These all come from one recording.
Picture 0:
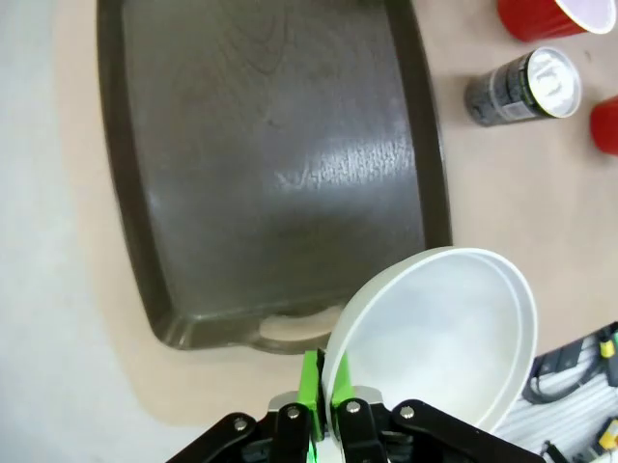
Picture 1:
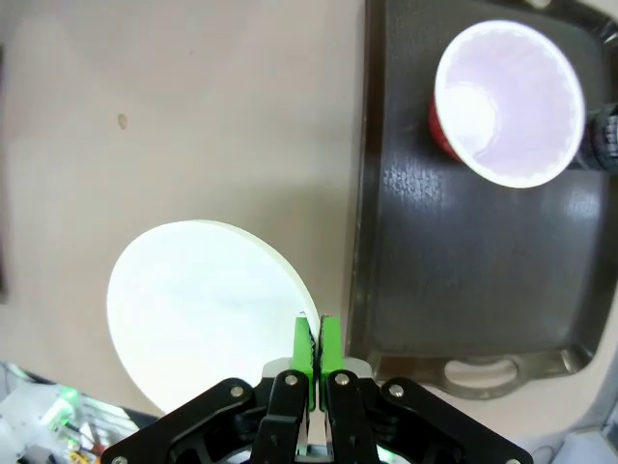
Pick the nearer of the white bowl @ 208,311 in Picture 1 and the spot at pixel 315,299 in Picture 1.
The white bowl @ 208,311 in Picture 1
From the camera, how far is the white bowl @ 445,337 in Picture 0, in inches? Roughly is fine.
6 in
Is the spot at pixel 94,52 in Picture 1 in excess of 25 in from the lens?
No
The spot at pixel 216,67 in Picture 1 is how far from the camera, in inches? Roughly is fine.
11 in
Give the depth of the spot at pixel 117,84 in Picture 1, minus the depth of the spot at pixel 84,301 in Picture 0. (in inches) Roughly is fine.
-2 in
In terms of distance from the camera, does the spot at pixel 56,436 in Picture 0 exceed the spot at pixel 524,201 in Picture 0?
Yes
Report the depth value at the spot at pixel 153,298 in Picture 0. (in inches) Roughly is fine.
12 in
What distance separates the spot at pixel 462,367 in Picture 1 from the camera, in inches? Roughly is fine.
13 in
